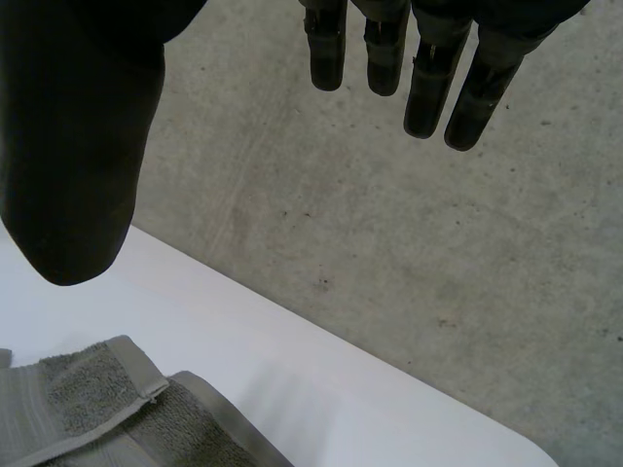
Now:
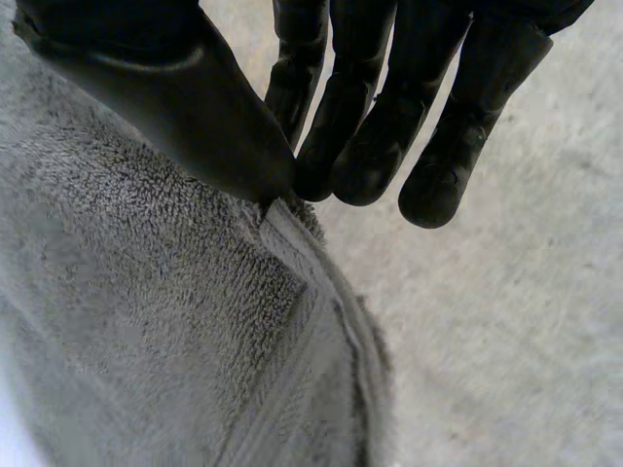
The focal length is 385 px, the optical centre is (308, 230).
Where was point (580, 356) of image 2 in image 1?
[548, 214]
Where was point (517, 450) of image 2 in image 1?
[502, 318]
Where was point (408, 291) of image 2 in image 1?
[373, 189]
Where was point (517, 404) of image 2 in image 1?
[496, 275]
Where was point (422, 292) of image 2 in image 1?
[389, 187]
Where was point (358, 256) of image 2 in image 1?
[314, 164]
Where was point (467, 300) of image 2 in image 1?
[435, 184]
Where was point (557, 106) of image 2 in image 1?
out of view
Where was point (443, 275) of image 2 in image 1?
[407, 165]
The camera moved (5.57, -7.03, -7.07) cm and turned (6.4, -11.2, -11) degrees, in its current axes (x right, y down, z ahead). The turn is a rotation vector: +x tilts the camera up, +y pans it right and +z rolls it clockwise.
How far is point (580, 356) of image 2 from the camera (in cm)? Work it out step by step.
Same point in image 1: (548, 214)
Lens distortion: small
With the camera's turn undone = (548, 214) rotated by (-6.4, 11.2, 11) degrees = (665, 320)
Disparity in x = 665 − 580 = 85 px
Pixels from centre = 665 − 308 = 357 px
Depth = (focal length × move right − pixels from centre × move ahead) ÷ disparity = (385 × 5.57 − 357 × (-7.07)) ÷ 85 = (2144.45 − (-2523.99)) ÷ 85 = 4668.44 ÷ 85 = 54.9 cm
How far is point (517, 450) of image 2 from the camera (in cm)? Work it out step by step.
Same point in image 1: (502, 318)
Lens distortion: small
With the camera's turn undone = (502, 318) rotated by (-6.4, 11.2, 11) degrees = (589, 430)
Disparity in x = 589 − 517 = 72 px
Pixels from centre = 589 − 308 = 281 px
Depth = (focal length × move right − pixels from centre × move ahead) ÷ disparity = (385 × 5.57 − 281 × (-7.07)) ÷ 72 = (2144.45 − (-1986.67)) ÷ 72 = 4131.12 ÷ 72 = 57.4 cm
